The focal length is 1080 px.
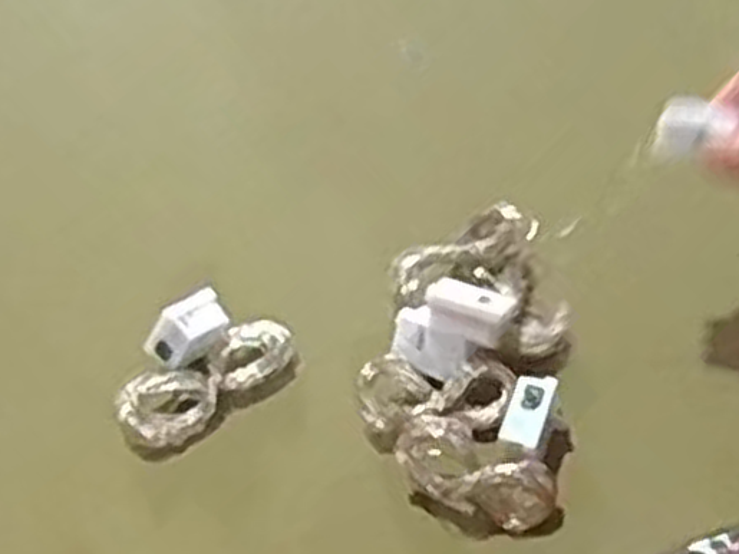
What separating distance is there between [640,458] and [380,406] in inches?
3.46

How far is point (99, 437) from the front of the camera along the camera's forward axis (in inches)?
15.68

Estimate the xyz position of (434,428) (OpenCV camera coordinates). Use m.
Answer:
(0.022, 0.047, 0.346)

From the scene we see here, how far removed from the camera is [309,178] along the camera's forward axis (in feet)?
1.508

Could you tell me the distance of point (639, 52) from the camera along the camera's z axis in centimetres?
46.9

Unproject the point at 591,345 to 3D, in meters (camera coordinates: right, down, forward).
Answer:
(0.080, 0.025, 0.382)

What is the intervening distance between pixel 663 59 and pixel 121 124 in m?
0.234

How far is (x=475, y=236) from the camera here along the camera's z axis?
1.307ft

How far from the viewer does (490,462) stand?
341mm

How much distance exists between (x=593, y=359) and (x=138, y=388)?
0.153 meters

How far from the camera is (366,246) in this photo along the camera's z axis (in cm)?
43.6

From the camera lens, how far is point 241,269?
43.6 cm

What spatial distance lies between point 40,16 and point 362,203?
0.206 m

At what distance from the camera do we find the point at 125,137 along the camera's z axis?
1.606 feet

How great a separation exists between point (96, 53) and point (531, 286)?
0.824ft

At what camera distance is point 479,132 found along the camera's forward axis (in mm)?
456

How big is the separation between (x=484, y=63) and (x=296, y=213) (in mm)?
108

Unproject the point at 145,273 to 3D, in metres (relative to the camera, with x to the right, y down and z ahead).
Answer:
(-0.079, -0.002, 0.442)
